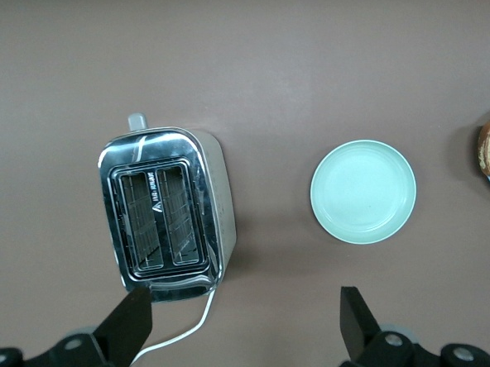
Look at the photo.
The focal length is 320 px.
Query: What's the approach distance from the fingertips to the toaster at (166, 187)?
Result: Roughly 12 inches ahead of the tips.
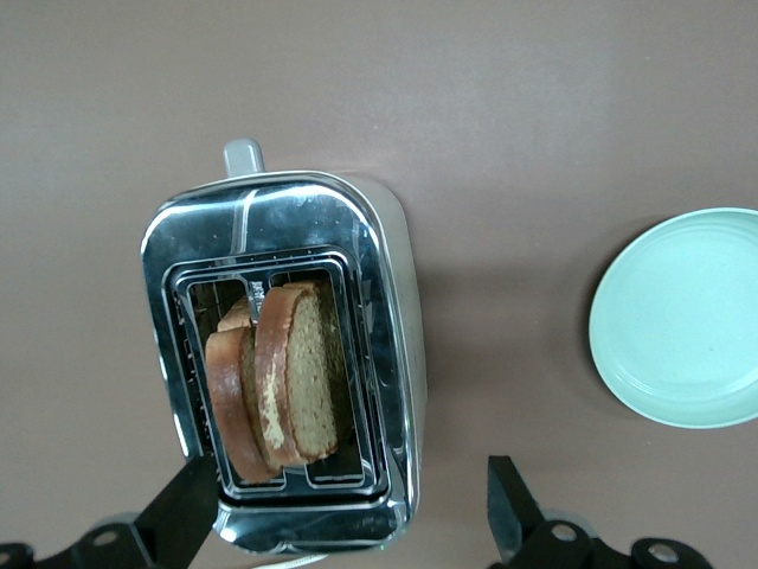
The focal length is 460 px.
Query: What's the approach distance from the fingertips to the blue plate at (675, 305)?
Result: Roughly 10 inches ahead of the tips.
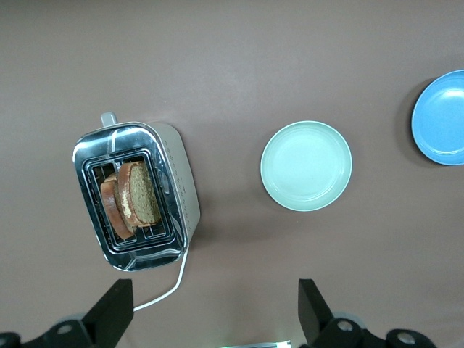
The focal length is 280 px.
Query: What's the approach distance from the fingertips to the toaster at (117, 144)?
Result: Roughly 11 inches ahead of the tips.
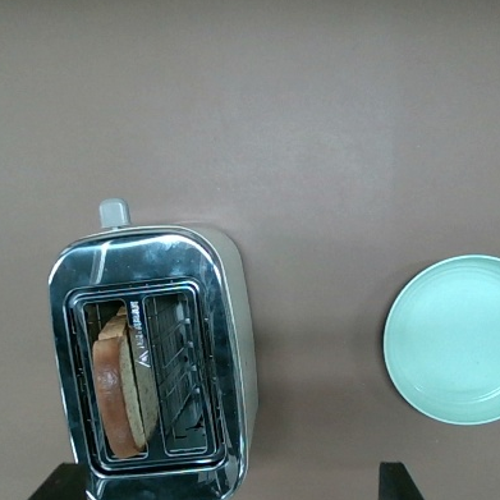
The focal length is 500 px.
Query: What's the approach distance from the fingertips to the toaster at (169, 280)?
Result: Roughly 10 inches ahead of the tips.
